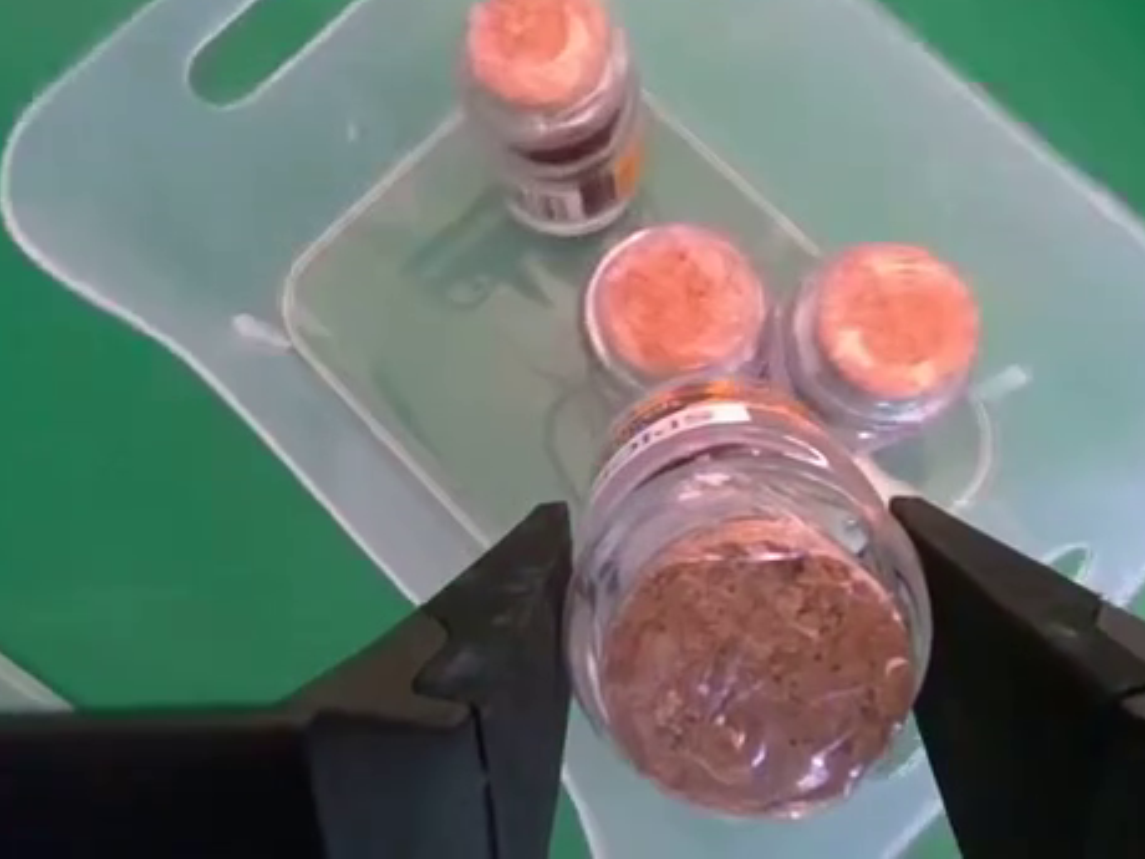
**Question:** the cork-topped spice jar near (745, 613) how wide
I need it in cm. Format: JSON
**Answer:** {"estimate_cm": 3.8}

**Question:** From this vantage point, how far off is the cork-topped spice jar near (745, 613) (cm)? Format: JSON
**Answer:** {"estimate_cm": 7.9}

